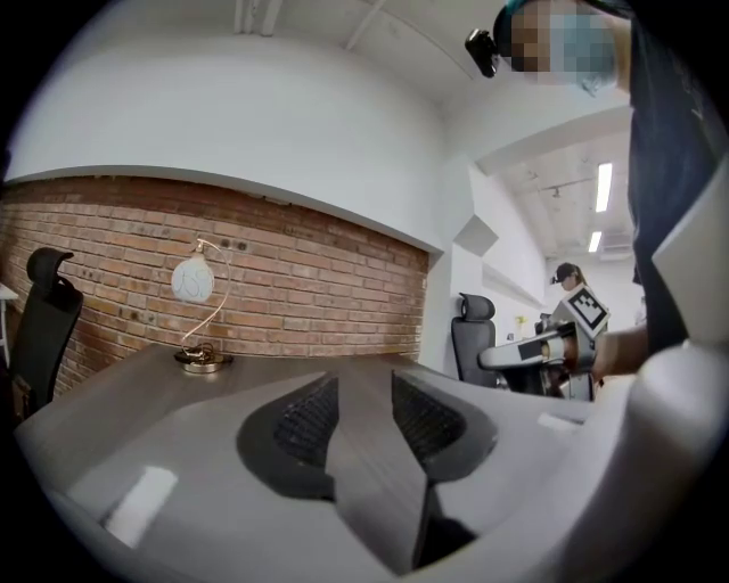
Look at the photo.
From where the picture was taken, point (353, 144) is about 711 millimetres away.
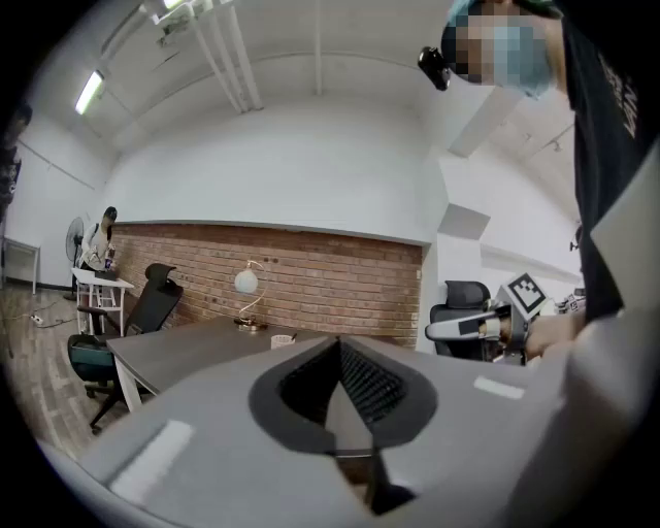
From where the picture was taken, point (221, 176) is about 1005 millimetres away.
